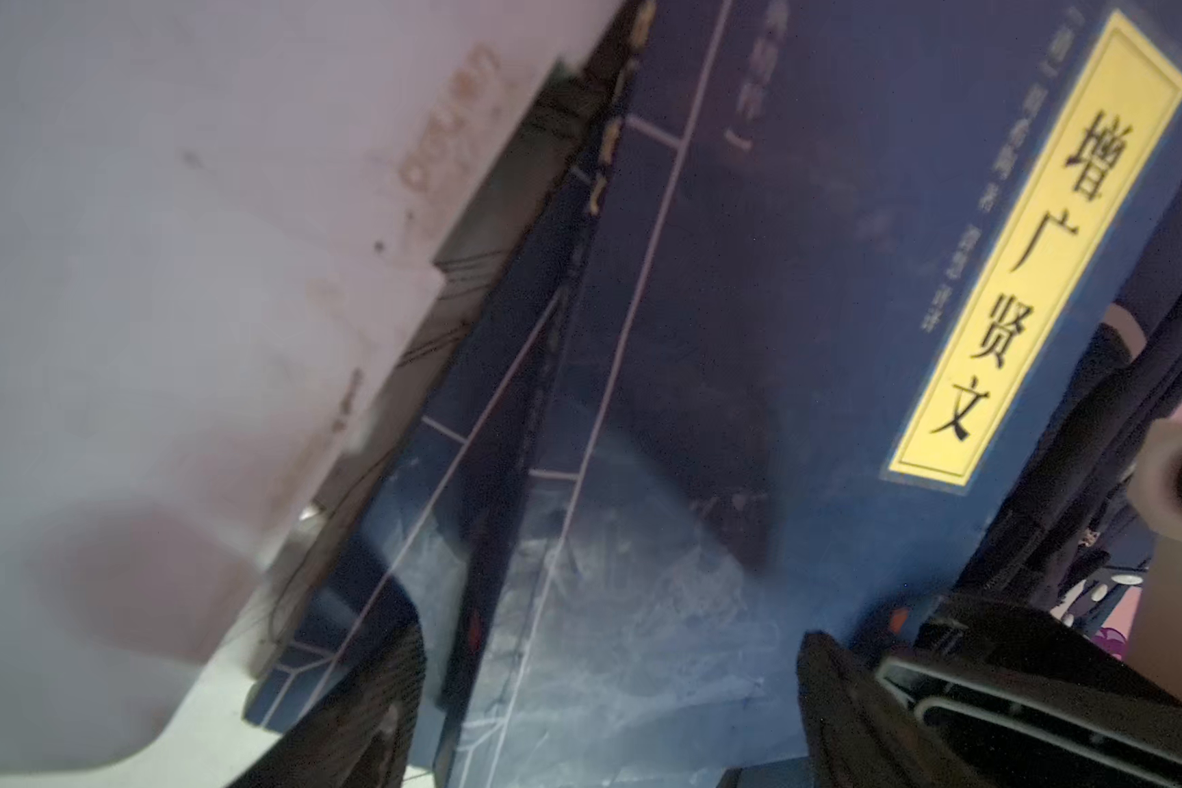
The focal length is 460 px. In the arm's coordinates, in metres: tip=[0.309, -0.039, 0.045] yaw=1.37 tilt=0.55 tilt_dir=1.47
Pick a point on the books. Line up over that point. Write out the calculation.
Books: pixel (757, 350)
Where the gripper would land: (613, 655)
Error right in the picture ≈ 0.027 m
Error up in the picture ≈ 0.060 m
Picture right, in the arm's axes = (cos(yaw), sin(yaw)) = (cos(1.37), sin(1.37)) = (0.199, 0.980)
Picture up, in the arm's axes = (-sin(yaw), cos(yaw)) = (-0.980, 0.199)
Move = error right × picture right + error up × picture up = 0.027 × (0.199, 0.980) + 0.060 × (-0.980, 0.199) = (-0.053, 0.038) m
Target = tip + move = (0.309, -0.039) + (-0.053, 0.038) = (0.256, -0.001) m
Length of the move = √((-0.053)² + 0.038²) = 0.065 m
Already lined up (within 0.02 m)? 0.065 ≥ 0.02, so no
